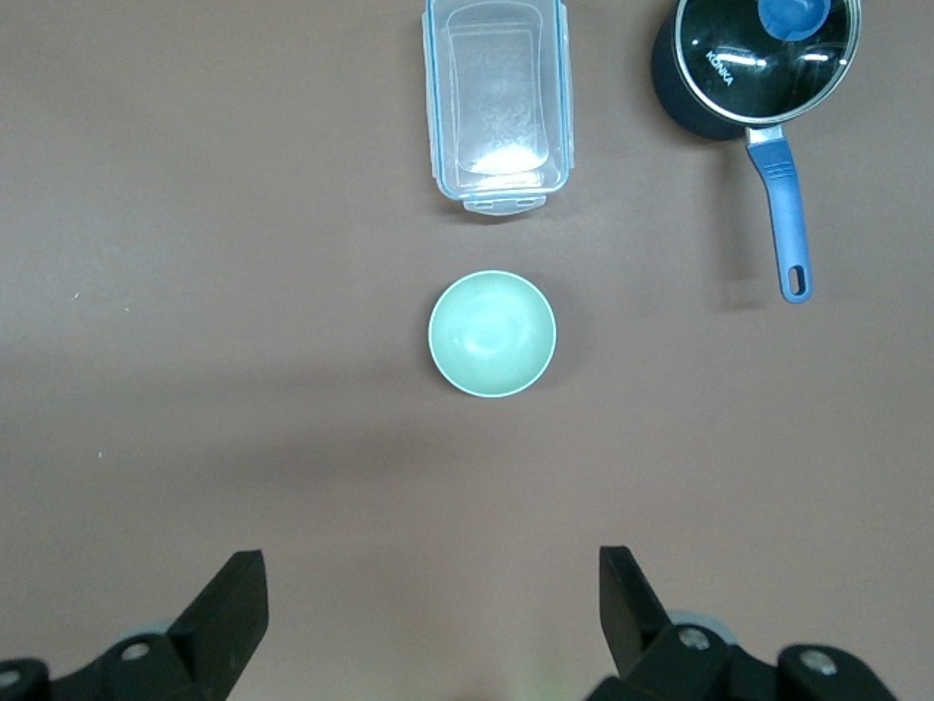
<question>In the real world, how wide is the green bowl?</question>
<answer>For the green bowl, the width is 0.139 m.</answer>
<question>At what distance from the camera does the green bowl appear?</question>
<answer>The range from the camera to the green bowl is 0.633 m.</answer>
